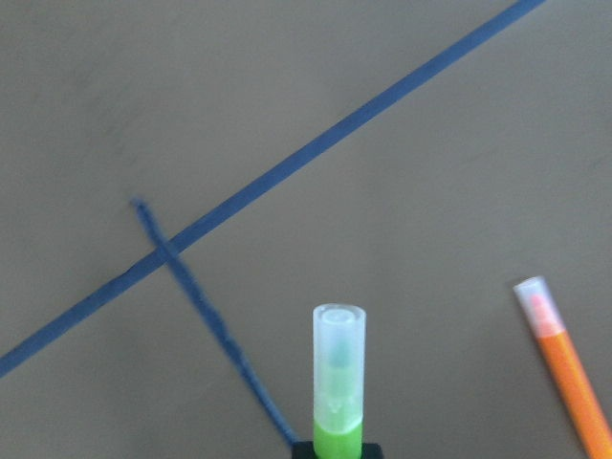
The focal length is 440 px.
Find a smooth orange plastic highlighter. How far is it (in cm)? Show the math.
Position in the image: (557, 348)
Opposite edges: (552, 376), (580, 364)
Span in pixels = sqrt((580 - 552)^2 + (376 - 364)^2) = 30 px
Actual span: about 1.9 cm
Depth = focal length * actual span / span in pixels = 440 * 1.9 / 30 = 27.9 cm
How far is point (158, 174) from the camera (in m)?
0.252
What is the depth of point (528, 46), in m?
0.275
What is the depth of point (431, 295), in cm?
26.3
